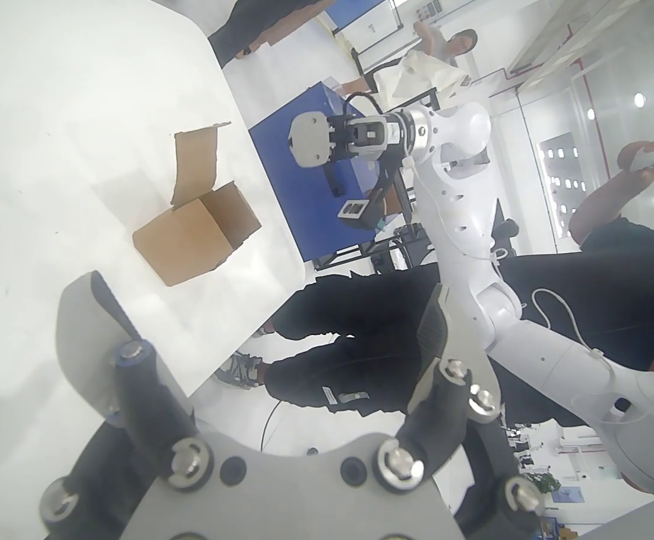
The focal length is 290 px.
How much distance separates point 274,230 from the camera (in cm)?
60.4

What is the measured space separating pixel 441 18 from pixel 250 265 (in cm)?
604.8

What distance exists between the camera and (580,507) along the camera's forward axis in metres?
4.869

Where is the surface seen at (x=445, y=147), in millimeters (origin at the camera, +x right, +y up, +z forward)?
(165, 171, 412)

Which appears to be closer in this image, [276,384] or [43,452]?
[43,452]

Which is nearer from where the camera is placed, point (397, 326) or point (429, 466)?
point (429, 466)

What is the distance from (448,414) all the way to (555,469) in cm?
743.1

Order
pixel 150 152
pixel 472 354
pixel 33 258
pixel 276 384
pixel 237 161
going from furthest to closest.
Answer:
pixel 276 384, pixel 237 161, pixel 150 152, pixel 33 258, pixel 472 354

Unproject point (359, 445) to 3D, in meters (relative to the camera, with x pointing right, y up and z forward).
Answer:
(0.007, -0.039, 0.063)

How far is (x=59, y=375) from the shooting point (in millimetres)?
220

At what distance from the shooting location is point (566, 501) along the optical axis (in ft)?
16.422

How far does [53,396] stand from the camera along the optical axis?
21.2 cm

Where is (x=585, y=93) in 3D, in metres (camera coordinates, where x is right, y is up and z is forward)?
(4.650, 3.161, 5.150)

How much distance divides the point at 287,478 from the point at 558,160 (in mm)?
7275

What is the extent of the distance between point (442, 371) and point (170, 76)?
1.919ft

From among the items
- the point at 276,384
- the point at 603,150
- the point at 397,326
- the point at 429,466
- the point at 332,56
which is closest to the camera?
the point at 429,466

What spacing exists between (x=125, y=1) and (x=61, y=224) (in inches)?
16.03

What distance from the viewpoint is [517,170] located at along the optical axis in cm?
579.7

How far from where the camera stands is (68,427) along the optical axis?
21.5 centimetres

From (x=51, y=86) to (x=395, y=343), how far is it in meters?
0.840

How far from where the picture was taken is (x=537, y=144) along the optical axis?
5.653 metres

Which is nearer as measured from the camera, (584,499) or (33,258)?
(33,258)

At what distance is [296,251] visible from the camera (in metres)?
0.663
